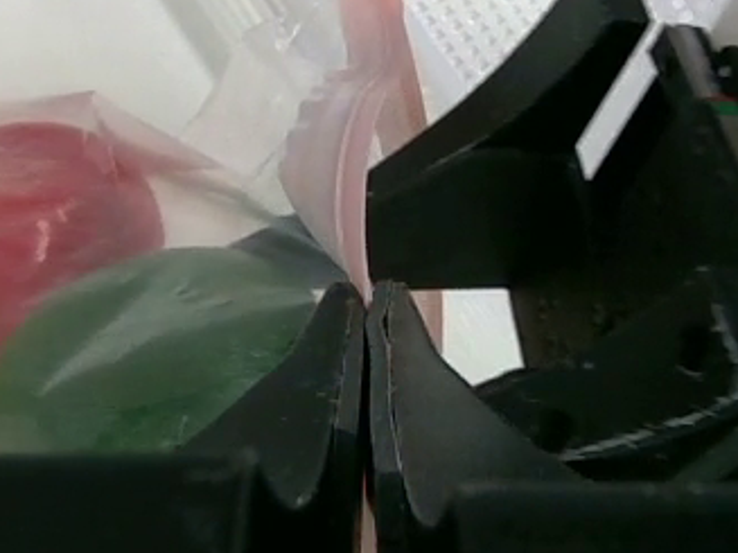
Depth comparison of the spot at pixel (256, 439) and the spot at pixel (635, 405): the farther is the spot at pixel (635, 405).
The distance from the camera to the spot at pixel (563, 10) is 18.5 cm.
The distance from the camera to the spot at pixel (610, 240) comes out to 19.6 cm.
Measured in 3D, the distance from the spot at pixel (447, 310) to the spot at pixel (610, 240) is 27.0 cm.
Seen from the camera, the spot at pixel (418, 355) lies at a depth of 11.1 cm.
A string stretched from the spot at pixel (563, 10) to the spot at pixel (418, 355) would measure 10.6 cm.
